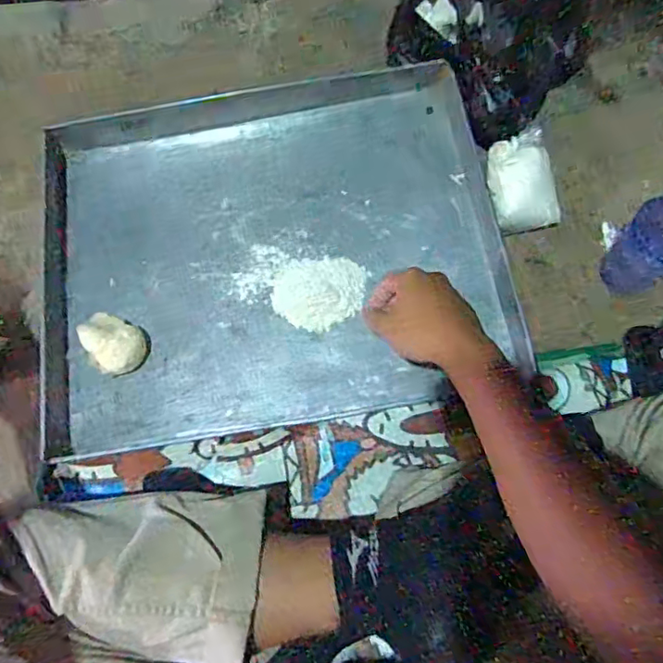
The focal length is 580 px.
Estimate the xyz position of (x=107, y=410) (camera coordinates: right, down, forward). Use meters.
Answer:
(-0.245, 0.087, 0.632)

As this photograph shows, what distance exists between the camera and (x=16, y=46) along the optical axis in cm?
81.8

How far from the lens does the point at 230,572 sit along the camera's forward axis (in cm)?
46.3

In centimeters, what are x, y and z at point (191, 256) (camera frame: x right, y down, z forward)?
(-16.9, -9.1, 69.8)

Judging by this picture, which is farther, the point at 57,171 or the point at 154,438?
the point at 57,171

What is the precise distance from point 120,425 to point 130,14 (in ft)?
1.897

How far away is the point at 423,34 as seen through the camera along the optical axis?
767 mm

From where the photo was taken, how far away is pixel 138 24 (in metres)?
0.810

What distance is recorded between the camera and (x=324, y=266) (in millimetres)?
681

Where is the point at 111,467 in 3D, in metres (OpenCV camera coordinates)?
(-0.232, 0.143, 0.609)

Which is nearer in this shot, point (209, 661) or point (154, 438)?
point (209, 661)

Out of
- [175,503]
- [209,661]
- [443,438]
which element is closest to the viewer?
[209,661]

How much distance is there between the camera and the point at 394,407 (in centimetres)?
63.1

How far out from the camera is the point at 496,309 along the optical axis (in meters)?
0.657

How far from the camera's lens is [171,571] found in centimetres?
46.1

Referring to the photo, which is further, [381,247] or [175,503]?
[381,247]

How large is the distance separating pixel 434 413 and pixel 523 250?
0.782ft

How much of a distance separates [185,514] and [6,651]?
15.4 centimetres

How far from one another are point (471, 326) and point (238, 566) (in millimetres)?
278

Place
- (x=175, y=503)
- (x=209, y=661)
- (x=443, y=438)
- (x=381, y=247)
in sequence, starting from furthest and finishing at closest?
(x=381, y=247)
(x=443, y=438)
(x=175, y=503)
(x=209, y=661)

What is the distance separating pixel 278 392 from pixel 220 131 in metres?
0.347

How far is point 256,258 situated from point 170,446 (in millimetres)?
237

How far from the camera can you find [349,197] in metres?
0.712
